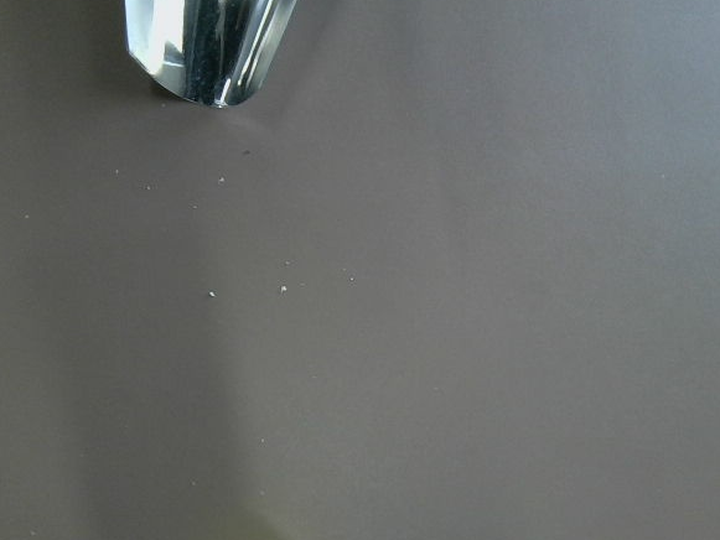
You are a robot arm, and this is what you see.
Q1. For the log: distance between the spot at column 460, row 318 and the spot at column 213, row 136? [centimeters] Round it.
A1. About 17 centimetres

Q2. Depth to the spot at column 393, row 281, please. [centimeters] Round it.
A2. About 32 centimetres

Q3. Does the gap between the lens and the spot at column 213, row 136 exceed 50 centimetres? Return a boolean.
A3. False

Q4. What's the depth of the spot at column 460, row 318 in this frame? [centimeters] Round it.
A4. About 32 centimetres

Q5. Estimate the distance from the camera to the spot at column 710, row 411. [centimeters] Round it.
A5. About 33 centimetres

